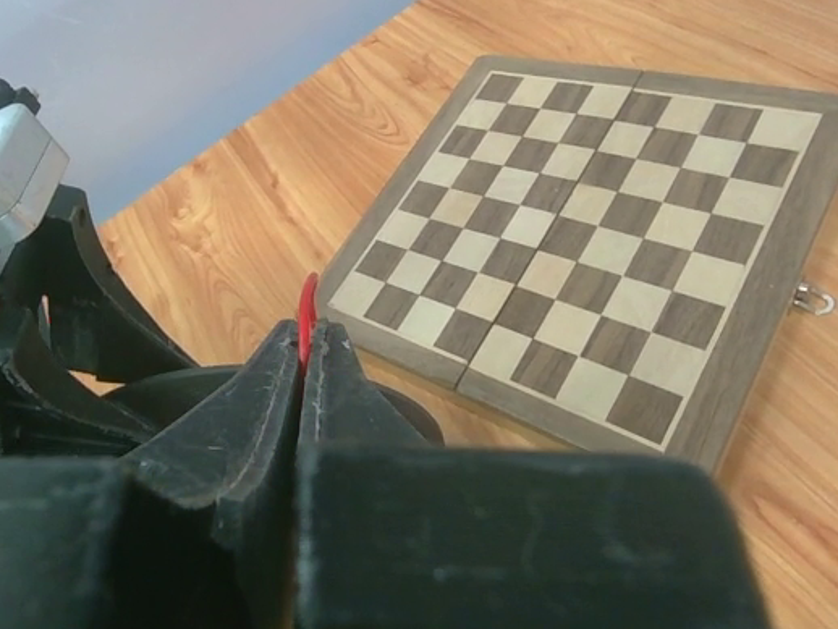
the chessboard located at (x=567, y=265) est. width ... 28.6 cm
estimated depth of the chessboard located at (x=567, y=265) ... 44.8 cm
